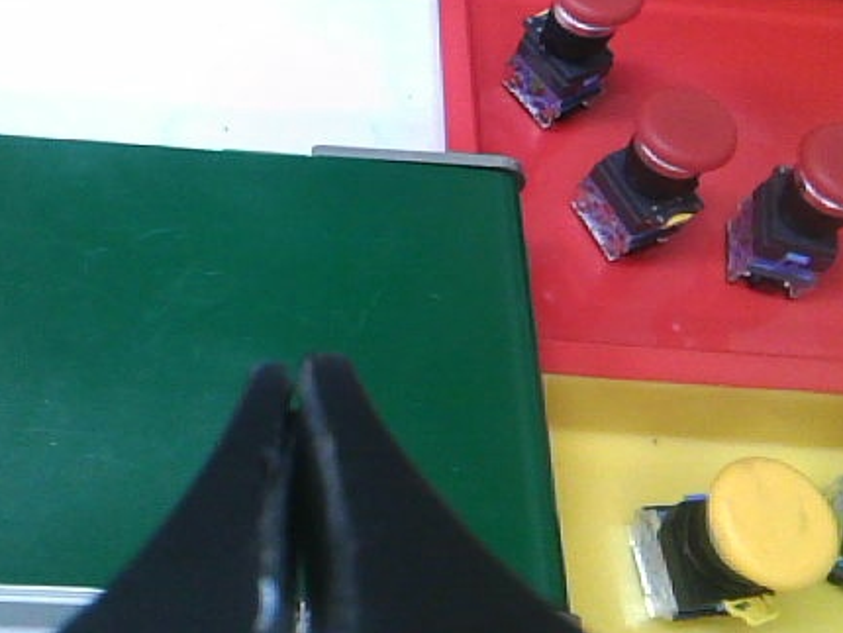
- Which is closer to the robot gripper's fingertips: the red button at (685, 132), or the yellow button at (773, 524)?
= yellow button
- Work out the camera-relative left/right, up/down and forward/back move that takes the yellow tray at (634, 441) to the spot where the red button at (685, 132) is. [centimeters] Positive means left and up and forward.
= [-1.4, 11.8, -1.3]
